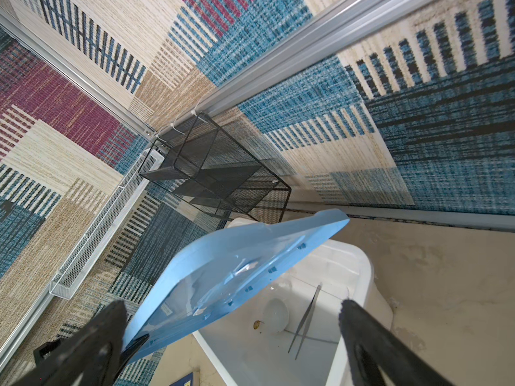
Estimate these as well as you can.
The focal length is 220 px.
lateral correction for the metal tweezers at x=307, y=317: Right.
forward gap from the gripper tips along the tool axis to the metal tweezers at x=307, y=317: 23.2cm.
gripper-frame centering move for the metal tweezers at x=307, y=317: Right: 15.6cm, down: 33.9cm.
